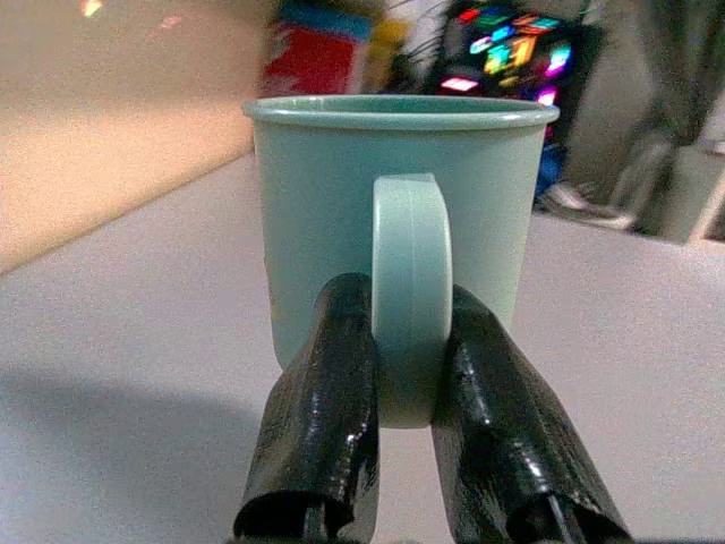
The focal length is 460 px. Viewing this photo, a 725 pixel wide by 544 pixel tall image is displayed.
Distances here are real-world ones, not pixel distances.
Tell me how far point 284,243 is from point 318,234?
14mm

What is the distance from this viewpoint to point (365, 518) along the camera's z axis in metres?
0.061

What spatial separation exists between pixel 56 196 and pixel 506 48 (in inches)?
46.91

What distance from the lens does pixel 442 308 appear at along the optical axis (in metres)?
0.072

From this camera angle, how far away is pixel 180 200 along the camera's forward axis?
455 millimetres

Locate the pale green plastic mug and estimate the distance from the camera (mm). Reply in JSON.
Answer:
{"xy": [399, 226], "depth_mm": 75}

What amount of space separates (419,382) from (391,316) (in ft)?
0.041

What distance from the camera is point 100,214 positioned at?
14.68 inches

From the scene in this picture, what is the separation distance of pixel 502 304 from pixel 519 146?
1.71 inches

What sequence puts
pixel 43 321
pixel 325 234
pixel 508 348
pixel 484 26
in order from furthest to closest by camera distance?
pixel 484 26
pixel 43 321
pixel 325 234
pixel 508 348

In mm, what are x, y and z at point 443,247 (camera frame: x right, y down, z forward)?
(13, -3, 73)

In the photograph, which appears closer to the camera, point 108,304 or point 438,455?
point 438,455

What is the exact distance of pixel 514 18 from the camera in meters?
1.168

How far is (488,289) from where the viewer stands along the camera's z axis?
11.6 cm

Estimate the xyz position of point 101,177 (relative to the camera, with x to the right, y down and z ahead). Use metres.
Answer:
(-0.205, -0.071, 0.365)

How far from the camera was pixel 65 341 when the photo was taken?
0.229 m

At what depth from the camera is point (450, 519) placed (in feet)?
0.231

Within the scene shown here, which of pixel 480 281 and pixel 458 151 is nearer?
pixel 458 151
